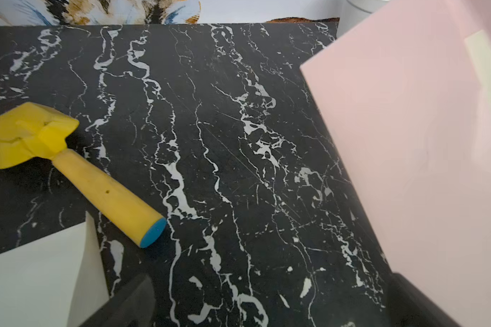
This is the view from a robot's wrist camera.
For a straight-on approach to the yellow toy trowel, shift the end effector 201 mm to the left and 11 mm up.
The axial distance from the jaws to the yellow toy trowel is 120 mm.
